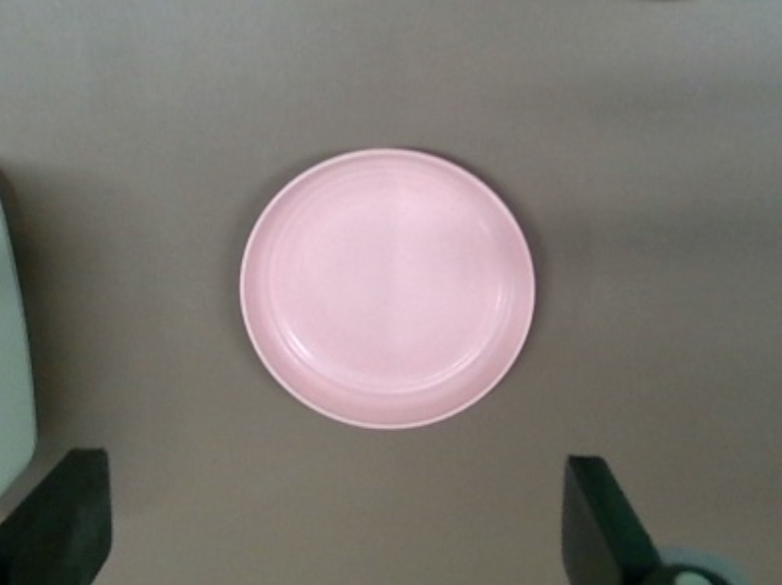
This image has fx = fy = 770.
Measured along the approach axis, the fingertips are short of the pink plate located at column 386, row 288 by 37.4cm.
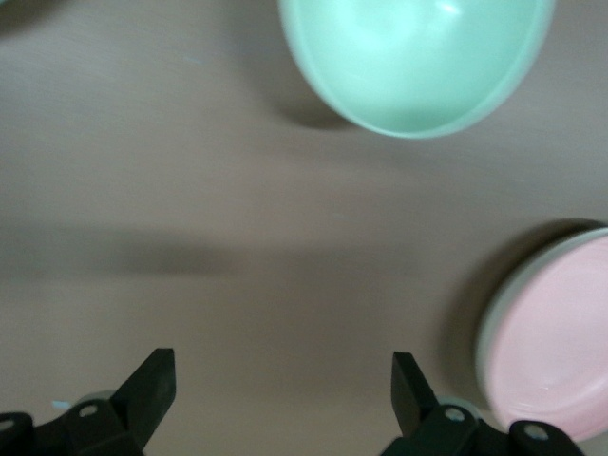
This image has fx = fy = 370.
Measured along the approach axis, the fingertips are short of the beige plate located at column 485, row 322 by 13.1cm.
